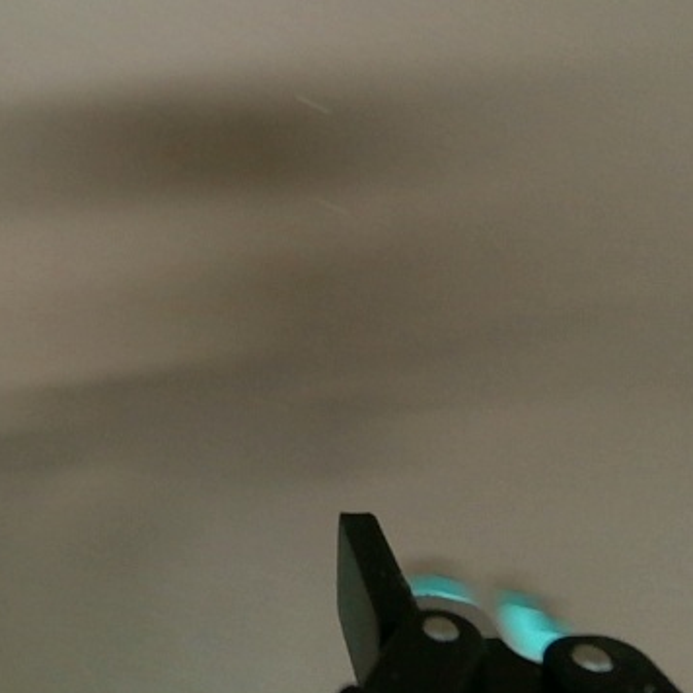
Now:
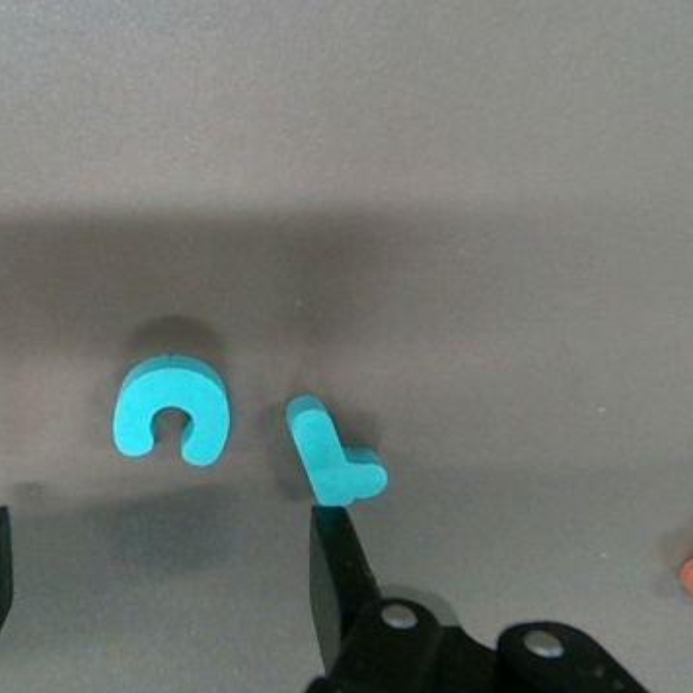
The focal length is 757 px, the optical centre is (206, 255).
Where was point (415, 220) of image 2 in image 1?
[583, 486]
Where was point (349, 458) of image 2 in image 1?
[541, 625]
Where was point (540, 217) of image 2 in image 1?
[667, 475]
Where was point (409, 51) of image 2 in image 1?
[580, 394]
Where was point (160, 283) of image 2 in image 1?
[419, 536]
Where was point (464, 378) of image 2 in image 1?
[615, 570]
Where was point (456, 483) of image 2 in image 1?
[610, 629]
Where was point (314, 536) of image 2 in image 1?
on the gripper
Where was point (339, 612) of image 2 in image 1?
on the gripper
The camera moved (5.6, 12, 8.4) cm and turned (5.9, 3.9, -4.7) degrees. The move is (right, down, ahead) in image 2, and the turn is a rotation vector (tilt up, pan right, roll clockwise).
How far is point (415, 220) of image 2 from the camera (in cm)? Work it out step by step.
Match in image 1: (583, 486)
Lens distortion: small
Corrected for the turn = (583, 486) rotated by (-5.9, -3.9, 4.7) degrees = (511, 594)
Shift in y = 594 − 220 = 374 px
Pixels from centre = 594 − 255 = 339 px
Depth = (focal length × move down − pixels from centre × move ahead) ÷ shift = (757 × 12 − 339 × 8.4) ÷ 374 = (9084 − 2847.6) ÷ 374 = 6236.4 ÷ 374 = 16.7 cm
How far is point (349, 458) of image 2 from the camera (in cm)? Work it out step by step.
Match in image 1: (541, 625)
Lens distortion: small
Corrected for the turn = (541, 625) rotated by (-5.9, -3.9, 4.7) degrees = (464, 741)
Shift in y = 741 − 458 = 283 px
Pixels from centre = 741 − 255 = 486 px
Depth = (focal length × move down − pixels from centre × move ahead) ÷ shift = (757 × 12 − 486 × 8.4) ÷ 283 = (9084 − 4082.4) ÷ 283 = 5001.6 ÷ 283 = 17.7 cm
